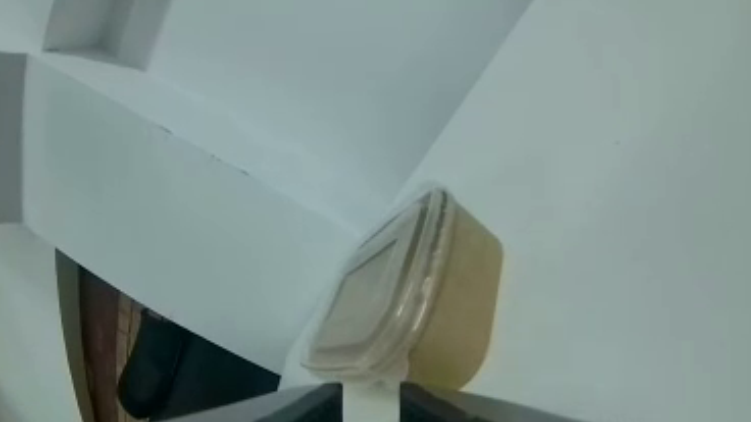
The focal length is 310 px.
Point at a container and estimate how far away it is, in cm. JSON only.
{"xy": [411, 312], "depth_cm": 13.1}
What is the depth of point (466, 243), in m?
0.151
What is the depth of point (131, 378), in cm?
71.6
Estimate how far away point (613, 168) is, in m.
0.118
